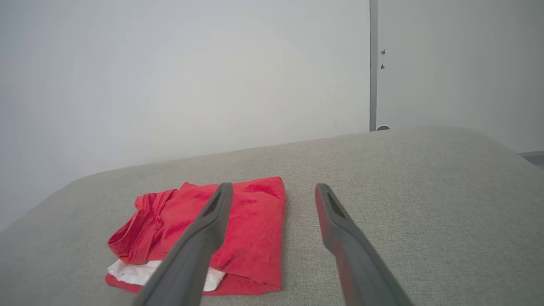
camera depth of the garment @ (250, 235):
211 millimeters.
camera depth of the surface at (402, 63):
547 millimeters.
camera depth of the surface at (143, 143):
763 millimeters.
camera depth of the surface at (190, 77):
622 millimeters.
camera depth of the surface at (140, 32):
565 millimeters.
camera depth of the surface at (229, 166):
420 millimeters.
